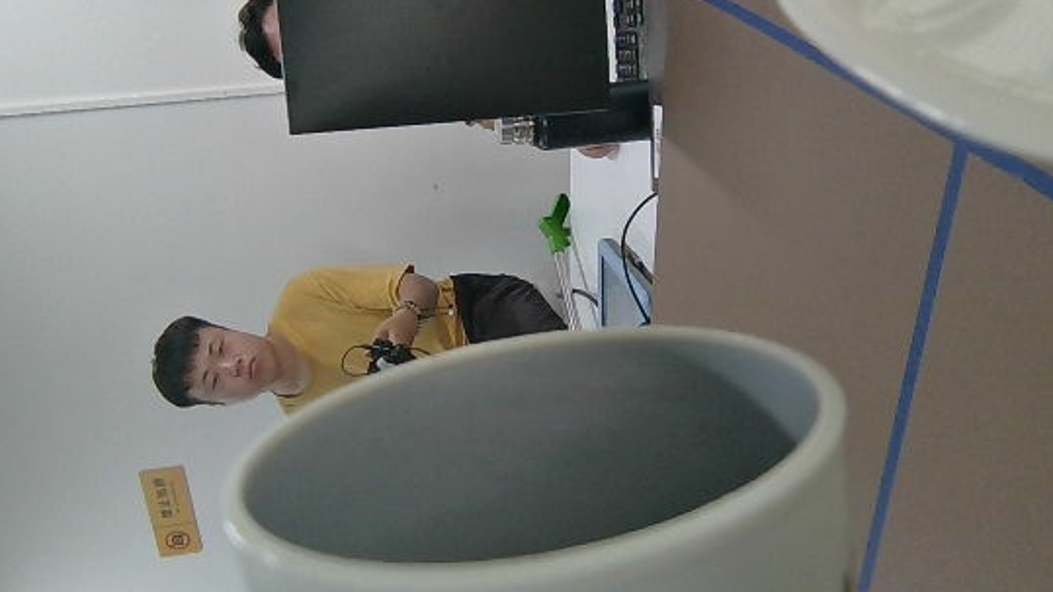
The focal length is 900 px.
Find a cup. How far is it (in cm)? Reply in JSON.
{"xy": [575, 520], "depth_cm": 16.0}
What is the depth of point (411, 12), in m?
0.849
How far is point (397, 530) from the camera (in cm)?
15.3
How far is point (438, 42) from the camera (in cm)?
85.8
